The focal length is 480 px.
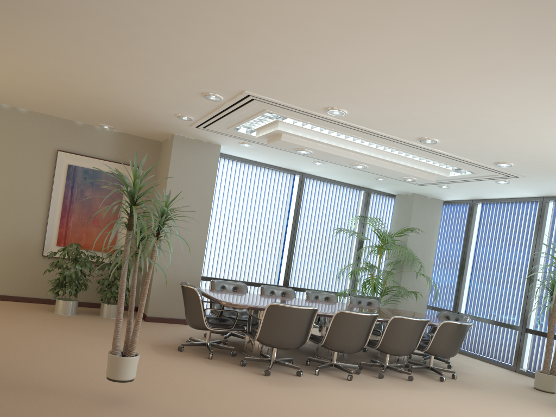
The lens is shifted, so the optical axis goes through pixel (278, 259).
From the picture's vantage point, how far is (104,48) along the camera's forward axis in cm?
442

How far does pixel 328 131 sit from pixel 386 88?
1936 mm

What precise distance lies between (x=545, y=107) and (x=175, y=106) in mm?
4105

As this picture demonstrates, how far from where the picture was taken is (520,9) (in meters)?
2.81

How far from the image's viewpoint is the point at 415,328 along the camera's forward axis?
20.2 feet

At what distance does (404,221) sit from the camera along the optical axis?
10.00 metres

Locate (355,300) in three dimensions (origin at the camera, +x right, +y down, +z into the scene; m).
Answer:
(1.38, 0.73, 8.47)

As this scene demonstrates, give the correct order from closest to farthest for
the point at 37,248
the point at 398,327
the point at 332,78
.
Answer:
the point at 332,78 → the point at 398,327 → the point at 37,248

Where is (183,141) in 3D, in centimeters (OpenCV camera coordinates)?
(-152, -189, 771)

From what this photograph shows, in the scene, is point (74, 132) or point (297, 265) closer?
point (74, 132)

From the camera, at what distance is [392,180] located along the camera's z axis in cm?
880

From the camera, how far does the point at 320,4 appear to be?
3.08 metres

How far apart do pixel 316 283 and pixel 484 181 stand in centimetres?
378

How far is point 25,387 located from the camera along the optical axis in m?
3.95

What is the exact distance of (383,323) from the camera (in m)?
7.55

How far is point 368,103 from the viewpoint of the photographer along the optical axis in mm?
4824

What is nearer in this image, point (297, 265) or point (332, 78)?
point (332, 78)

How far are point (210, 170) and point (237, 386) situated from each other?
13.7ft

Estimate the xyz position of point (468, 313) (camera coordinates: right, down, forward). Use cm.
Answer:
(377, 107, 945)

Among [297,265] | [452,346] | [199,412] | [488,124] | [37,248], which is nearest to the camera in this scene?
[199,412]

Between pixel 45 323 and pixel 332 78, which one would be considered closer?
pixel 332 78

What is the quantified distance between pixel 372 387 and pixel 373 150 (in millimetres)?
3193

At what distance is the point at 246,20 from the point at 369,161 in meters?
3.68
